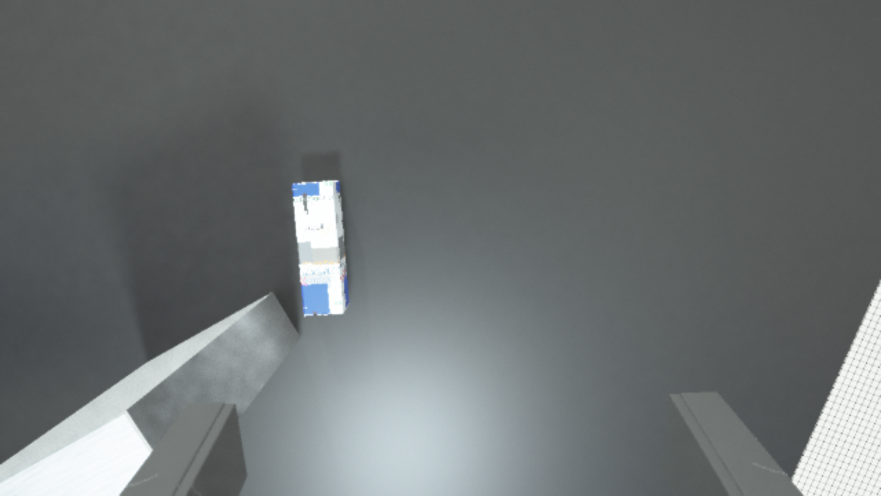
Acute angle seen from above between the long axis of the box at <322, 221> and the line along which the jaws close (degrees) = 88°
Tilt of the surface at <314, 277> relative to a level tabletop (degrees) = 0°
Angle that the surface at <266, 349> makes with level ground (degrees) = 90°
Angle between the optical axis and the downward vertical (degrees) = 8°
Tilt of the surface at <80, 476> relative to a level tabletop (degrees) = 0°
